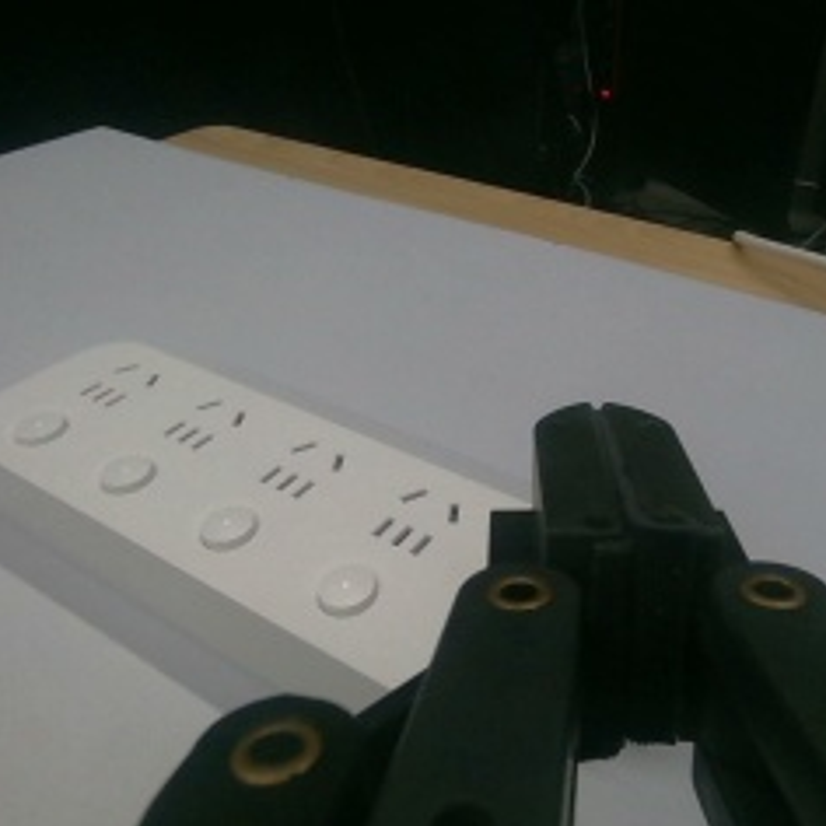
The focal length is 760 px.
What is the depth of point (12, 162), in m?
0.528
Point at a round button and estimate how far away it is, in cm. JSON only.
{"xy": [351, 586], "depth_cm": 19.1}
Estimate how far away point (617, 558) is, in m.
0.077
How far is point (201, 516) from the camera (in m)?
0.213
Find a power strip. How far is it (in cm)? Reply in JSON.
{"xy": [264, 523], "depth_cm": 21.2}
